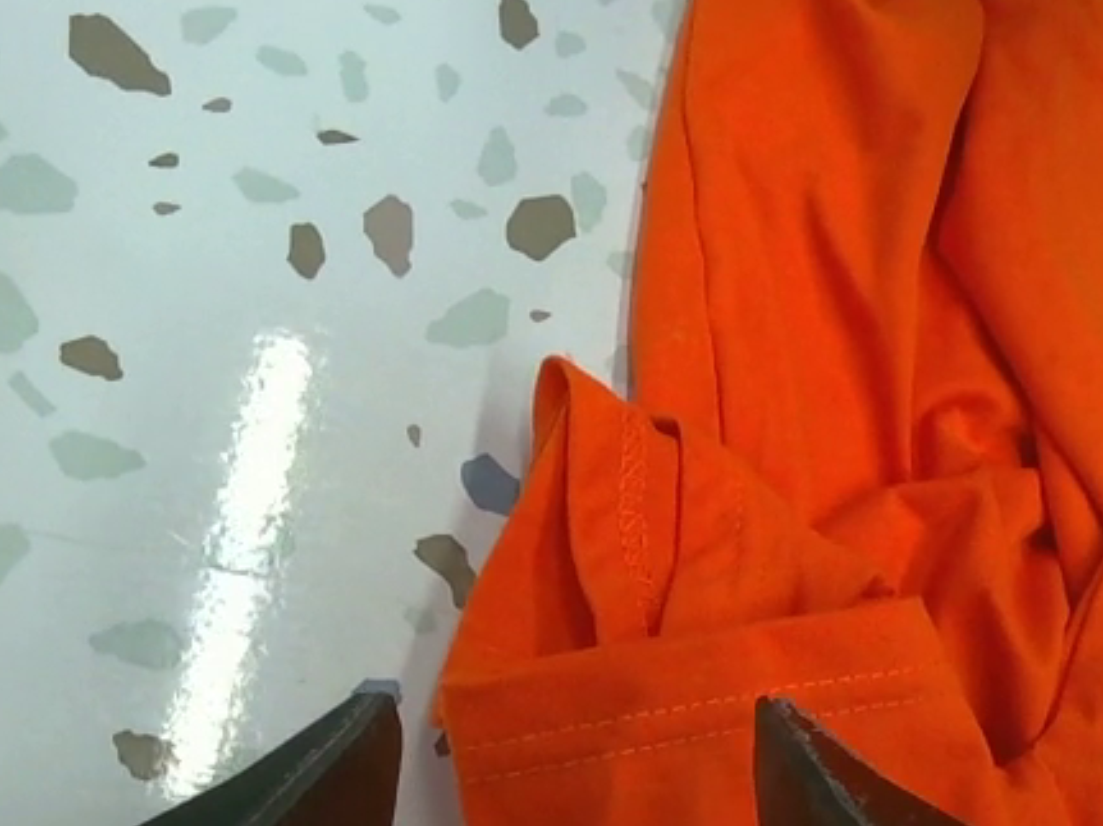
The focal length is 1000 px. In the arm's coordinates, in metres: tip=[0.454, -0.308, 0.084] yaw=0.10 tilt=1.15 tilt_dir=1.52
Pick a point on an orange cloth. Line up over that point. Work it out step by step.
Orange cloth: at (927, 487)
Where the gripper would land: (522, 738)
Error right in the picture: about 0.106 m
Error up in the picture: about 0.068 m
Picture right, in the arm's axes = (cos(yaw), sin(yaw)) = (cos(0.10), sin(0.10)) = (0.995, 0.100)
Picture up, in the arm's axes = (-sin(yaw), cos(yaw)) = (-0.100, 0.995)
Move = error right * picture right + error up * picture up = 0.106 * (0.995, 0.100) + 0.068 * (-0.100, 0.995) = (0.099, 0.078) m
Goal = tip + move = (0.454, -0.308) + (0.099, 0.078) = (0.553, -0.230) m
Length of the move = sqrt(0.099^2 + 0.078^2) = 0.126 m
Already lined up (within 0.02 m)? 0.126 >= 0.02, so no
